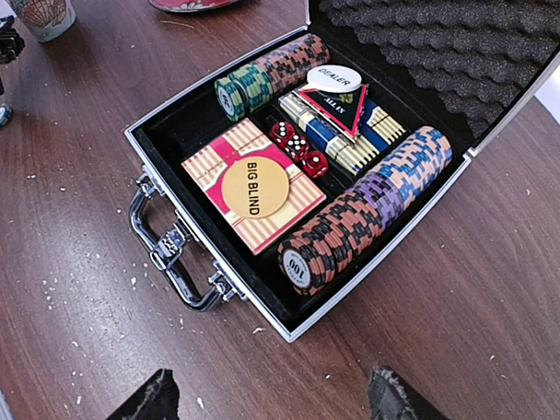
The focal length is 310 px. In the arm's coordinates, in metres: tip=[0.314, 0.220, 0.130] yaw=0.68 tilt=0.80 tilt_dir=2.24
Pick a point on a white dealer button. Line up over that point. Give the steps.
White dealer button: at (334, 77)
Going straight down, the gripper lands at: (272, 362)
Offset right in the picture ~ 0.055 m
Offset up in the picture ~ 0.218 m
Picture right, in the arm's axes = (cos(yaw), sin(yaw)) = (cos(0.68), sin(0.68)) = (0.778, 0.629)
Picture up, in the arm's axes = (-sin(yaw), cos(yaw)) = (-0.629, 0.778)
Move = offset right * picture right + offset up * picture up = 0.055 * (0.778, 0.629) + 0.218 * (-0.629, 0.778) = (-0.094, 0.204) m
New position = tip + move = (0.314, 0.220) + (-0.094, 0.204) = (0.220, 0.424) m
Distance to move = sqrt((-0.094)**2 + 0.204**2) = 0.225 m
Lined up before moving (within 0.02 m)? 0.225 >= 0.02, so no
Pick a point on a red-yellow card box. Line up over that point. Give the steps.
Red-yellow card box: at (212, 166)
Going straight down, the gripper lands at: (272, 362)
Offset right in the picture ~ -0.043 m
Offset up in the picture ~ 0.138 m
Picture right, in the arm's axes = (cos(yaw), sin(yaw)) = (cos(0.68), sin(0.68)) = (0.778, 0.629)
Picture up, in the arm's axes = (-sin(yaw), cos(yaw)) = (-0.629, 0.778)
Move = offset right * picture right + offset up * picture up = -0.043 * (0.778, 0.629) + 0.138 * (-0.629, 0.778) = (-0.120, 0.080) m
New position = tip + move = (0.314, 0.220) + (-0.120, 0.080) = (0.194, 0.300) m
Distance to move = sqrt((-0.120)**2 + 0.080**2) = 0.144 m
Lined up before moving (within 0.02 m)? 0.144 >= 0.02, so no
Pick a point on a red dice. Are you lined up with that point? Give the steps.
Red dice: at (297, 148)
Going straight down, the gripper lands at: (272, 362)
Offset right in the picture ~ 0.021 m
Offset up in the picture ~ 0.155 m
Picture right, in the arm's axes = (cos(yaw), sin(yaw)) = (cos(0.68), sin(0.68)) = (0.778, 0.629)
Picture up, in the arm's axes = (-sin(yaw), cos(yaw)) = (-0.629, 0.778)
Move = offset right * picture right + offset up * picture up = 0.021 * (0.778, 0.629) + 0.155 * (-0.629, 0.778) = (-0.081, 0.134) m
New position = tip + move = (0.314, 0.220) + (-0.081, 0.134) = (0.233, 0.354) m
Distance to move = sqrt((-0.081)**2 + 0.134**2) = 0.157 m
Lined up (within 0.02 m)? 0.157 >= 0.02, so no
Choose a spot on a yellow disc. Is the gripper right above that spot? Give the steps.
Yellow disc: at (254, 187)
Going straight down, the gripper lands at: (272, 362)
Offset right in the picture ~ -0.011 m
Offset up in the picture ~ 0.118 m
Picture right, in the arm's axes = (cos(yaw), sin(yaw)) = (cos(0.68), sin(0.68)) = (0.778, 0.629)
Picture up, in the arm's axes = (-sin(yaw), cos(yaw)) = (-0.629, 0.778)
Move = offset right * picture right + offset up * picture up = -0.011 * (0.778, 0.629) + 0.118 * (-0.629, 0.778) = (-0.083, 0.085) m
New position = tip + move = (0.314, 0.220) + (-0.083, 0.085) = (0.231, 0.305) m
Distance to move = sqrt((-0.083)**2 + 0.085**2) = 0.119 m
Lined up (within 0.02 m)? 0.119 >= 0.02, so no
